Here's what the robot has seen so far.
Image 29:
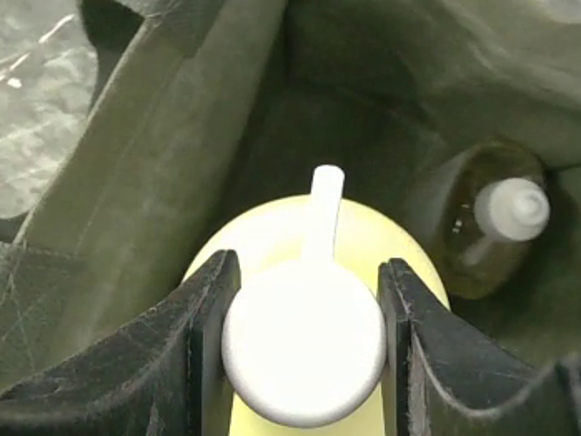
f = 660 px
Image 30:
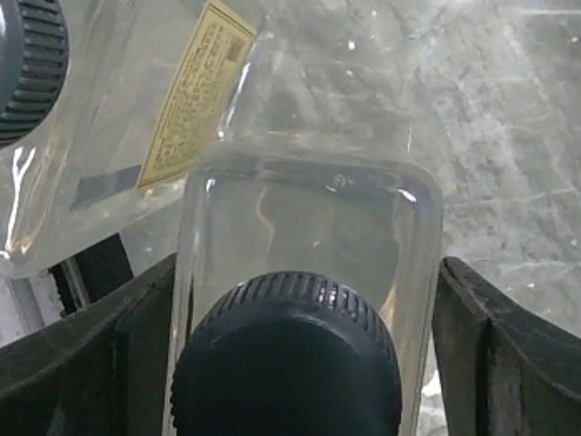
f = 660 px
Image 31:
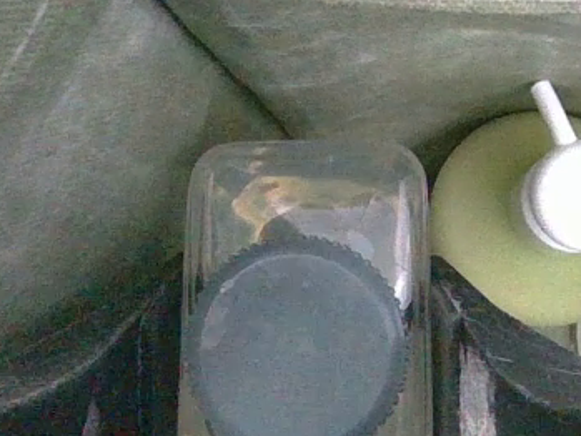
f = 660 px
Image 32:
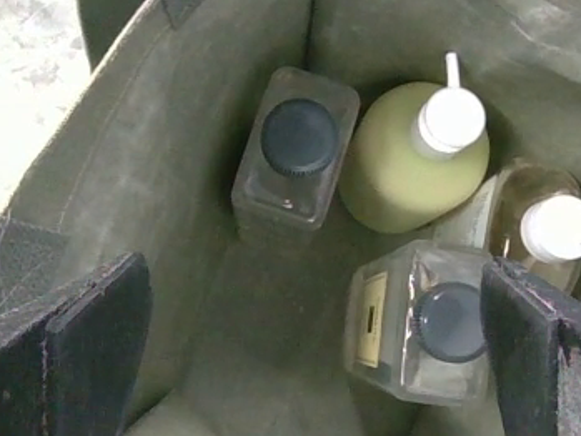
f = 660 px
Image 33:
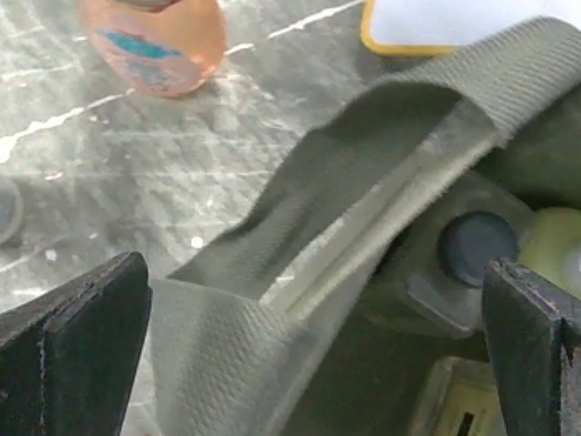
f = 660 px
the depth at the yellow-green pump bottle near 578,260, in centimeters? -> Maybe 32.3 cm.
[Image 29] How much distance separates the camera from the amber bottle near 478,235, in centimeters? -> 32.4 cm, roughly.
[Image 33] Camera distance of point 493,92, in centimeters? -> 16.8 cm from the camera.
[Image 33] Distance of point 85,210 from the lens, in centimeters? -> Close to 45.1 cm.
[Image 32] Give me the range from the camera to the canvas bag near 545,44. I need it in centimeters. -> Its depth is about 23.9 cm.
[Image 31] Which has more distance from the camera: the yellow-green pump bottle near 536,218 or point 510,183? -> Probably point 510,183.
